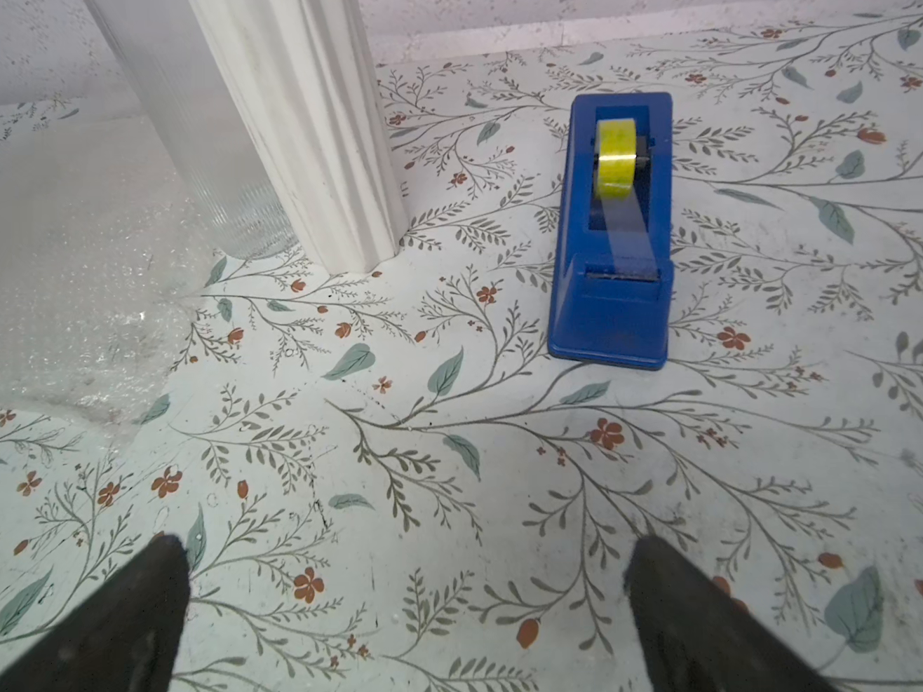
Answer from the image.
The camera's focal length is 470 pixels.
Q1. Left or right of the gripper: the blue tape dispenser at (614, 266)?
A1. right

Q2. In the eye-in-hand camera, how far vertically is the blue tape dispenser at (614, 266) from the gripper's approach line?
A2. up by 0.2 cm

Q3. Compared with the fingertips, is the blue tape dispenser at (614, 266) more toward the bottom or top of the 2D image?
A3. top

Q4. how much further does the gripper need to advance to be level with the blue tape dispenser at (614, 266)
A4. 14.1 cm

